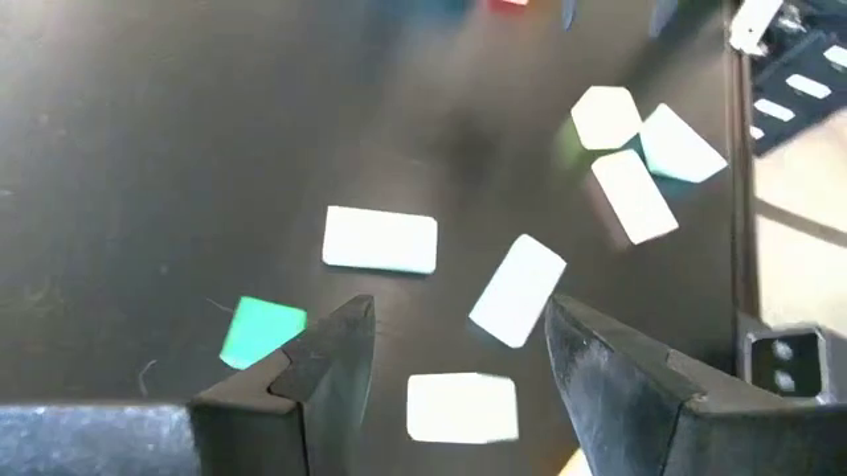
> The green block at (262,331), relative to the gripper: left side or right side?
Confirmed: left.
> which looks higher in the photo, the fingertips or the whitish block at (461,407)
In the photo, the fingertips appear higher than the whitish block at (461,407).
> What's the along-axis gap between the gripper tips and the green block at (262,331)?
About 7.1 centimeters along the axis.
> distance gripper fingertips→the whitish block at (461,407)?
Estimated at 13.3 centimeters.
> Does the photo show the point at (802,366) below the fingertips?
Yes.
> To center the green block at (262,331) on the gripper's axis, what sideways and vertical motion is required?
Shift 8.4 centimeters to the left and 4.9 centimeters down.
